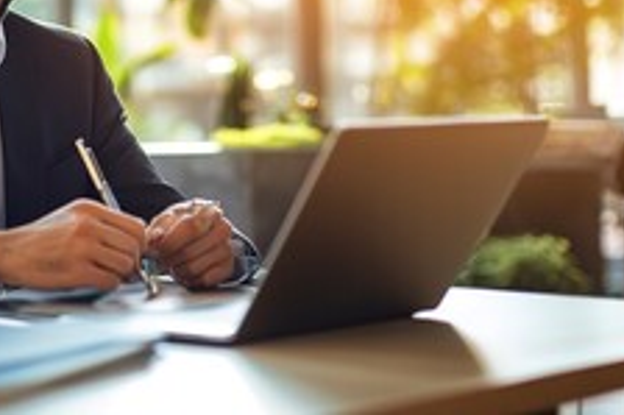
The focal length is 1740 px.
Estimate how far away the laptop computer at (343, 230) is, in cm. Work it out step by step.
Opposite edges: (142, 313), (546, 123)
True size ≈ 42.5 cm
Apparent size = √((546 − 142)² + (313 − 123)²) = 446 px
Distance = focal length × true size ÷ apparent size = 1740 × 42.5 ÷ 446 = 165.8 cm
